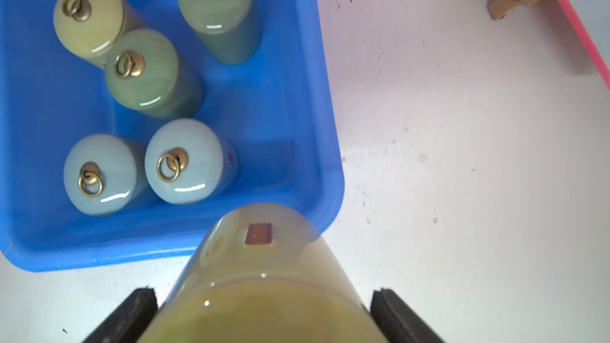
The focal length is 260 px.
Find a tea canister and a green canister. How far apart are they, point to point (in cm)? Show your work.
Tea canister: pixel (94, 16), depth: about 26.8 cm
Green canister: pixel (152, 81), depth: about 26.1 cm
Offset across the image: about 9.2 cm
Depth offset = 26.8 - 26.1 = 0.7 cm
Straight-line distance = sqrt(offset across the image^2 + depth offset^2) = sqrt(9.2^2 + 0.7^2) = 9.2 cm
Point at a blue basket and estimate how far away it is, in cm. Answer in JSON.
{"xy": [266, 105], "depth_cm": 33.9}
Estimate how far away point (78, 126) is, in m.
0.32
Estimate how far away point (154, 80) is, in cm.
26.1
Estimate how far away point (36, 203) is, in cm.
26.7
